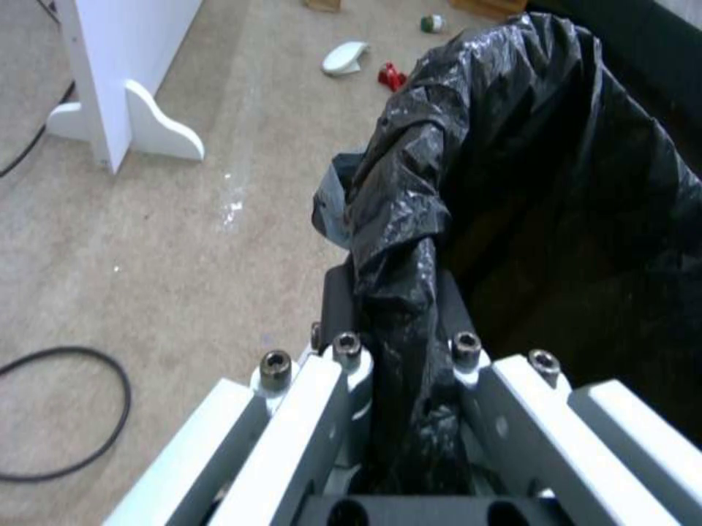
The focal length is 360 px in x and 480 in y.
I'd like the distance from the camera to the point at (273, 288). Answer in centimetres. About 62.7 cm.
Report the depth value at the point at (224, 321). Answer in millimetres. About 570 mm.
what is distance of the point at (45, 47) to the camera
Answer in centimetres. About 85.9 cm.
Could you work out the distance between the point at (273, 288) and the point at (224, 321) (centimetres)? About 9.3 cm.
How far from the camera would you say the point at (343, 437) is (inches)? About 3.6 in.
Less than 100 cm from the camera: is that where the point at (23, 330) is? Yes.
